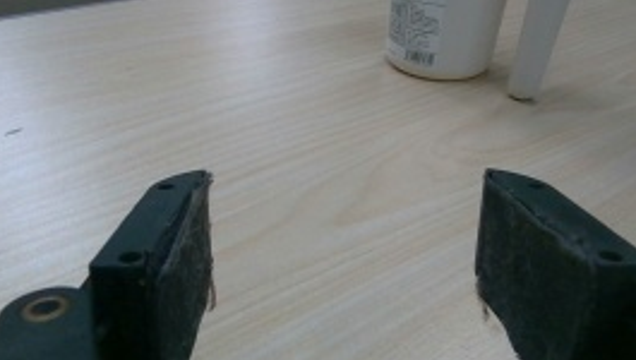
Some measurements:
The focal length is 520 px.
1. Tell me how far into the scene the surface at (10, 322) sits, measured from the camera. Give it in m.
That's 0.063m.
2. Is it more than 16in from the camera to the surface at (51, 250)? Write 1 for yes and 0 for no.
0
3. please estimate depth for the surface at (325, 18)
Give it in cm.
The depth is 42.9cm.
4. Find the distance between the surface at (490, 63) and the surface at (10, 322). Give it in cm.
It's about 34.7cm.
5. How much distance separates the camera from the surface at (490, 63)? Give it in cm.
Depth: 35.7cm.
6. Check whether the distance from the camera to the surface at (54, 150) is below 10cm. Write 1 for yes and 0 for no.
0
